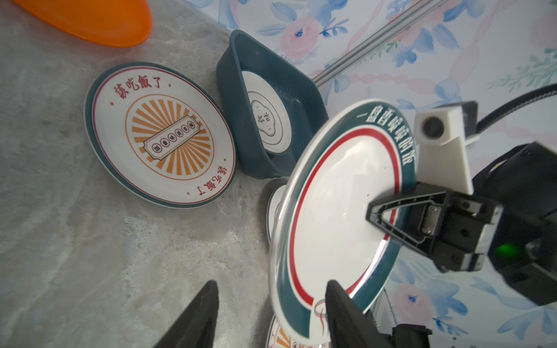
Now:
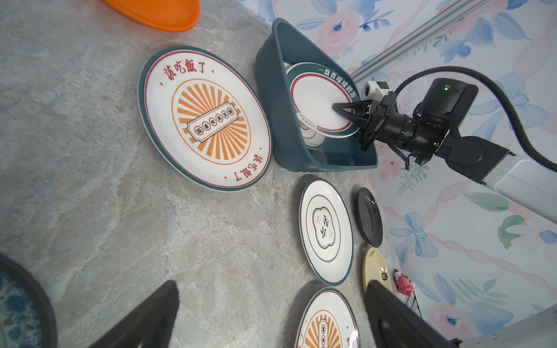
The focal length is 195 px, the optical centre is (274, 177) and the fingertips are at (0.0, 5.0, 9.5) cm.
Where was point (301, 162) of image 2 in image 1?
[267, 169]
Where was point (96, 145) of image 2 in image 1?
[39, 175]
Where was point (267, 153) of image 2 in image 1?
[232, 164]
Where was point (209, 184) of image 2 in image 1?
[170, 202]
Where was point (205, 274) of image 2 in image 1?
[170, 292]
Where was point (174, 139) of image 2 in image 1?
[129, 160]
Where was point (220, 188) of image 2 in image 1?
[182, 205]
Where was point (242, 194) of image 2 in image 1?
[207, 207]
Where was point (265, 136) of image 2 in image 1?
[229, 146]
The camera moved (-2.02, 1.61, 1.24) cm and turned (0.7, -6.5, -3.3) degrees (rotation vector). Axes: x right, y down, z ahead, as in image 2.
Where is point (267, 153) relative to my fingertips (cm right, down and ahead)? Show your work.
Match in image 1: (232, 164)
Lens distortion: small
Corrected for the turn = (232, 164) rotated by (-0.7, 6.5, 3.3) degrees = (255, 165)
Parallax in x = 255 − 267 = -12 px
Pixels from centre = 255 − 274 = -19 px
Depth = (focal length × move right − pixels from centre × move ahead) ÷ parallax = (195 × (-2.02) − (-19) × 1.24) ÷ (-12) = (-393.9 − (-23.56)) ÷ (-12) = -370.34 ÷ (-12) = 30.9 cm
Right of the camera ≈ -1.1 cm
Down from the camera ≈ -3.5 cm
Offset = (right, down, depth) − fingertips = (-1.1, -3.5, 30.9) − (0.0, 5.0, 9.5) = (-1.1, -8.5, 21.4) cm
Would the fingertips close on that exact spot? no
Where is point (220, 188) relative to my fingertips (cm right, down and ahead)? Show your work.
Match in image 1: (182, 205)
Lens distortion: small
Corrected for the turn = (182, 205) rotated by (-0.7, 6.5, 3.3) degrees = (206, 202)
Parallax in x = 206 − 220 = -14 px
Pixels from centre = 206 − 274 = -68 px
Depth = (focal length × move right − pixels from centre × move ahead) ÷ parallax = (195 × (-2.02) − (-68) × 1.24) ÷ (-14) = (-393.9 − (-84.32)) ÷ (-14) = -309.58 ÷ (-14) = 22.1 cm
Right of the camera = (x − centre x) × depth ÷ focal length = (220 − 274) × 22.1 ÷ 195 = -6.1 cm
Down from the camera = (y − centre y) × depth ÷ focal length = (188 − 177) × 22.1 ÷ 195 = 1.2 cm
Offset = (right, down, depth) − fingertips = (-6.1, 1.2, 22.1) − (0.0, 5.0, 9.5) = (-6.1, -3.8, 12.6) cm
Would the fingertips close on that exact spot? no
